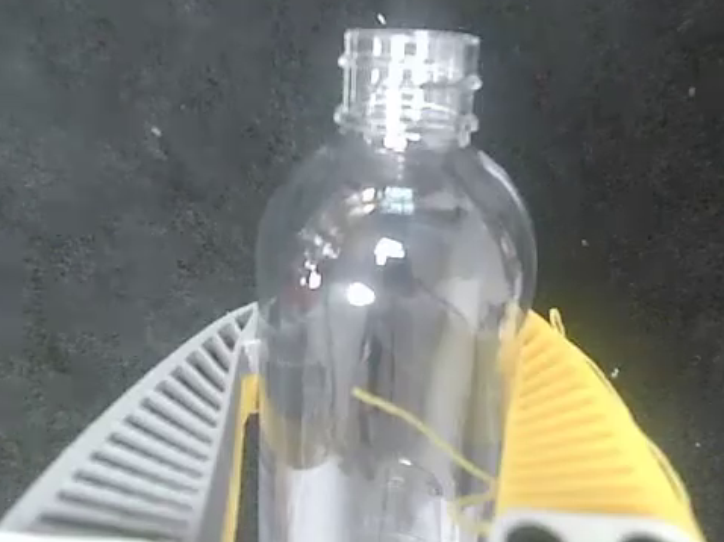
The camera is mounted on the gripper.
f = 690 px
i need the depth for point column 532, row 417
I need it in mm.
101 millimetres
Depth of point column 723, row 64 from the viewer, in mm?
125 millimetres
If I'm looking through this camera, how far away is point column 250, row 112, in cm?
13.2 centimetres
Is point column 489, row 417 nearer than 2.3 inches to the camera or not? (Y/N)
N
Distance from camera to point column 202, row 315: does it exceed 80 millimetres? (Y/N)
Y
